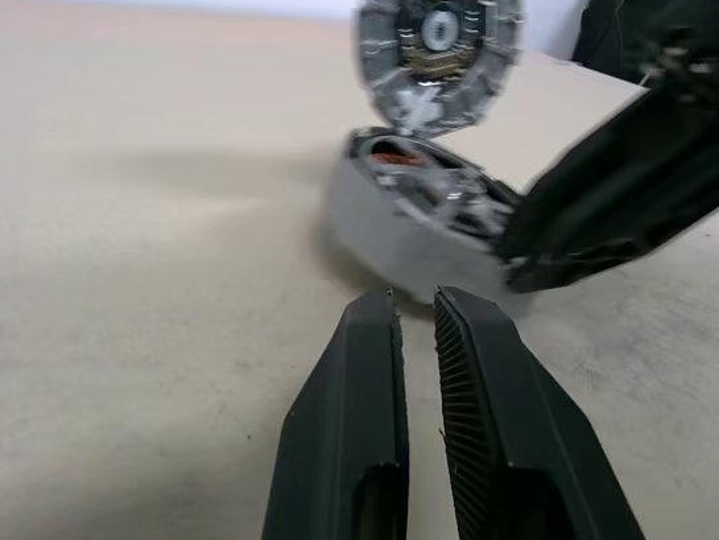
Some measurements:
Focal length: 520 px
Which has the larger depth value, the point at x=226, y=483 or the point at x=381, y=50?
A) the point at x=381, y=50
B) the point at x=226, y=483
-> A
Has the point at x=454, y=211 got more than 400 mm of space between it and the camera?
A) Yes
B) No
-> B
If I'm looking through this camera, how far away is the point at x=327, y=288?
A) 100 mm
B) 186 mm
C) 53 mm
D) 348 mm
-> B
